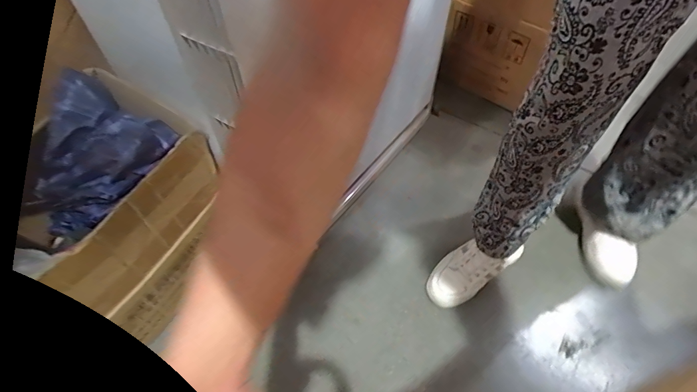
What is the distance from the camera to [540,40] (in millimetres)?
880

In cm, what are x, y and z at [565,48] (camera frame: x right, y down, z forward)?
(24.8, -16.8, 42.5)

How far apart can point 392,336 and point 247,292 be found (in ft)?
1.793

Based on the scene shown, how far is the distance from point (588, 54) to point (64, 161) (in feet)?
2.412

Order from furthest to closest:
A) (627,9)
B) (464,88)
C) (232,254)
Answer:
(464,88) > (627,9) > (232,254)

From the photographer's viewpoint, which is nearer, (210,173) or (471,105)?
(210,173)

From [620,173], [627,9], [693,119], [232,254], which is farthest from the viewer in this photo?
[620,173]

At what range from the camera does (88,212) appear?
53.4 centimetres

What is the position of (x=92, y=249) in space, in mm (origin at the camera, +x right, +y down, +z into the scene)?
(-332, 69, 483)

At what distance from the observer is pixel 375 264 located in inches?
30.99

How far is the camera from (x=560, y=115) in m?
0.463

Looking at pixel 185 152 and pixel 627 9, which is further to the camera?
pixel 185 152

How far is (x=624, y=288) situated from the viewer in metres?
0.726

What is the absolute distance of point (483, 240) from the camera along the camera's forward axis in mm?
693

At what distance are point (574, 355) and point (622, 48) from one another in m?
0.533

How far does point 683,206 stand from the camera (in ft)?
2.095

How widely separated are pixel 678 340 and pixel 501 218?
1.268 feet

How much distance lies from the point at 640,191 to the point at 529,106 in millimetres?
286

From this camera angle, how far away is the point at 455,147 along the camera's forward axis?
1.013 metres

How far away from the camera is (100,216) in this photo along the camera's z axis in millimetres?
526

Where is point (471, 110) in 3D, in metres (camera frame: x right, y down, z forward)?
(0.336, -0.234, 1.021)

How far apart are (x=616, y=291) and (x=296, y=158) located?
2.515 feet

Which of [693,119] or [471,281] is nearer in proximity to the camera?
[693,119]
